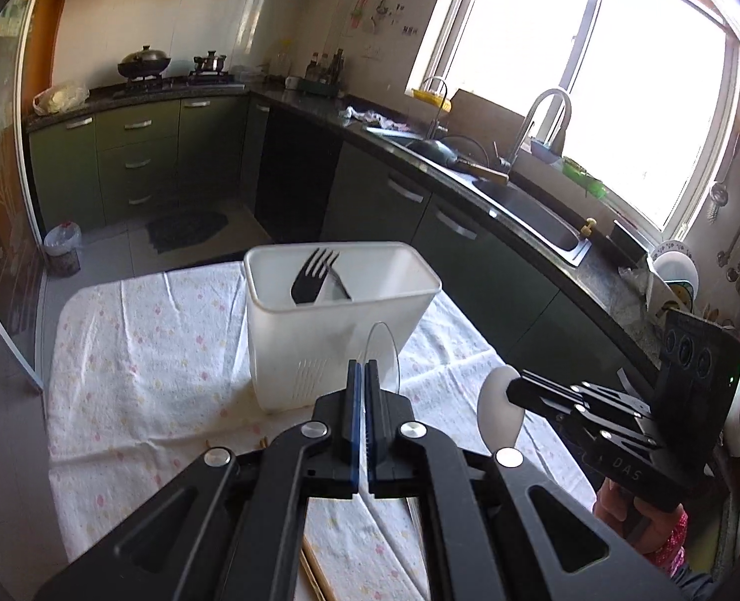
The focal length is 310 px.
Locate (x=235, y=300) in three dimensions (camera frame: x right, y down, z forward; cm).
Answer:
(-17.5, 0.0, 37.5)

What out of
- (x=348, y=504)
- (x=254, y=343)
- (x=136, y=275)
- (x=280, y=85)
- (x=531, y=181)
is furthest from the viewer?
(x=280, y=85)

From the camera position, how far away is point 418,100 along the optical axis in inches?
50.59

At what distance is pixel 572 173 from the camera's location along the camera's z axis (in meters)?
0.908

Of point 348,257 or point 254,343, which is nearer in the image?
point 254,343

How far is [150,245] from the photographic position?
53.43 inches

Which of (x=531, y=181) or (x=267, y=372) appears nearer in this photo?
(x=267, y=372)

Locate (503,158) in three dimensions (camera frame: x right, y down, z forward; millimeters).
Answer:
(485, -509, 948)

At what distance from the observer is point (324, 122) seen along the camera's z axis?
38.51 inches

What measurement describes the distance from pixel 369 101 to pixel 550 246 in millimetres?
1382

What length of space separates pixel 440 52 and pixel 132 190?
6.001 feet

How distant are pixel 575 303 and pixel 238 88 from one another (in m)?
1.781

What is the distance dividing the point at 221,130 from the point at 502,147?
4.744 feet

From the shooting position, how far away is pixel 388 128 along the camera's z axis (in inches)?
41.92

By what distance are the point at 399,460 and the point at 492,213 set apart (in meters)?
0.710

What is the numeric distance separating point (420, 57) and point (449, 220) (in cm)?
113.3

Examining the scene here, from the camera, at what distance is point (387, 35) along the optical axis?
3.994 feet

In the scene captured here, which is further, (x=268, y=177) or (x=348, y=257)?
(x=268, y=177)

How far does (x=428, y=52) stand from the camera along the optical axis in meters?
1.177

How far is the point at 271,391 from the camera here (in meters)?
0.247

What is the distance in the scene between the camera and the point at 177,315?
32.5cm

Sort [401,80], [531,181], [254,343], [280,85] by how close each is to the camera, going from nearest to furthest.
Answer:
[254,343]
[531,181]
[401,80]
[280,85]

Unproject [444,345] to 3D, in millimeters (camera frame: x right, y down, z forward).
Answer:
(107, 65, 426)
